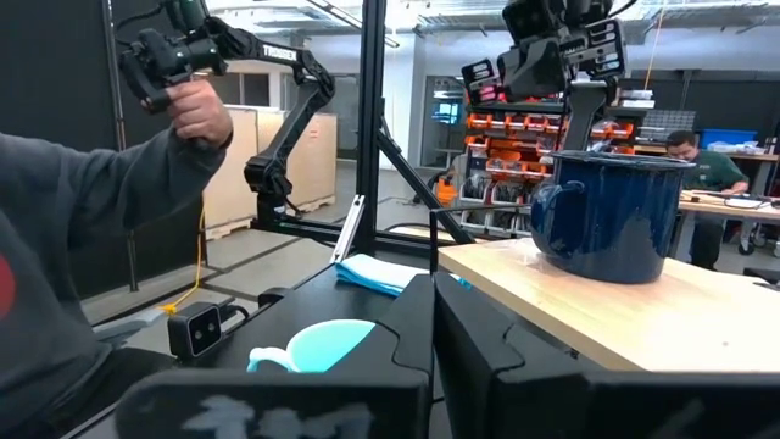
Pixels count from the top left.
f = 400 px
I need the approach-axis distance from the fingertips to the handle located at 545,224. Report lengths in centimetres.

18.1 centimetres from the fingertips.

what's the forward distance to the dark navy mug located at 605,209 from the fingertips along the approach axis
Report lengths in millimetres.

174 millimetres.

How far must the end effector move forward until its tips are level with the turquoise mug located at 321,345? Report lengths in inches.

6.2 inches in the pointing direction.

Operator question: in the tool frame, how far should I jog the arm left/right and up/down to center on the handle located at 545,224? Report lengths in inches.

To line the gripper up with the handle located at 545,224 in its own frame, it should move 4.1 inches right and 2.0 inches down.

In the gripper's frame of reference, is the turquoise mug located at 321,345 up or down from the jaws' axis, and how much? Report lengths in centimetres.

The up/down offset of the turquoise mug located at 321,345 from the tool axis, in the gripper frame, is 14.2 centimetres down.

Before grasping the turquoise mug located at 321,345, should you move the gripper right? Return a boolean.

false

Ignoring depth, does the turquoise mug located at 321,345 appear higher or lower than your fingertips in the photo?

The turquoise mug located at 321,345 is lower in the photo.

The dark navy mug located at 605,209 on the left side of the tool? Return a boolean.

false

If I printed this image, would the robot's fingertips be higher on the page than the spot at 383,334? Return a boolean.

True.

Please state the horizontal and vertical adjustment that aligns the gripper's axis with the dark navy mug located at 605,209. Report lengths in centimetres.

It's 14.3 centimetres right and 3.6 centimetres down in the gripper's frame.

